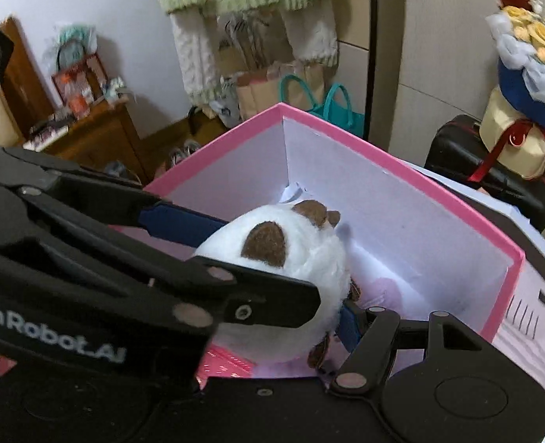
The distance from the camera to point 393,331 is 8.1 cm.
Taking depth into account, point 411,335 and point 152,226 are 12.4 cm apart.
Between point 152,226 and point 249,42, the one more in the foreground is point 152,226.
Point 272,41 appears at a camera distance of 111.6 cm.
From the viewpoint, point 314,77 is farther than point 411,335 by approximately 90.5 cm.
The Euclidean distance from point 314,77 to point 272,41 measures 32.8 cm.
From the look of it, point 80,192 is 10.8 cm from the camera.
